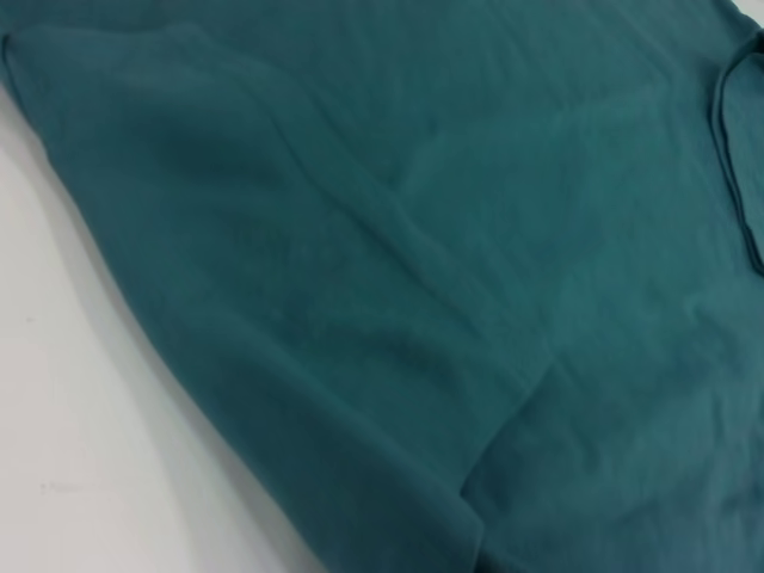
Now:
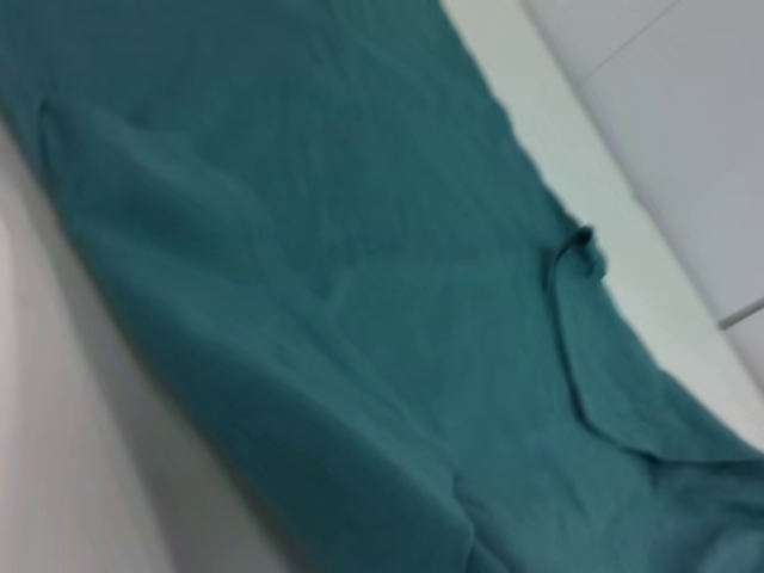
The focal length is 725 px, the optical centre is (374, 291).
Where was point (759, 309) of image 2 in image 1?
out of view
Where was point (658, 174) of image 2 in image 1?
out of view
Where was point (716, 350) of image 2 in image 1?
out of view
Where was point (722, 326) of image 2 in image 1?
out of view
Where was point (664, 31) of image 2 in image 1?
out of view
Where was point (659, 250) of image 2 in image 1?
out of view
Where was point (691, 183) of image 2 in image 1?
out of view
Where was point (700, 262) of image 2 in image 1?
out of view
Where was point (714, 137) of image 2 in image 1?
out of view
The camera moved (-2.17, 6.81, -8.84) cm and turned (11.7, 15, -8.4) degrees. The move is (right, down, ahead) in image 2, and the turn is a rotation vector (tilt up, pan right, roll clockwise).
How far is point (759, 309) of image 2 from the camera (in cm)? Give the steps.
Same point in image 1: out of view, so can't triangulate
Depth by eye ≈ 84.6 cm
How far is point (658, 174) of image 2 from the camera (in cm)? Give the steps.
Same point in image 1: out of view, so can't triangulate
Depth by eye ≈ 92.9 cm
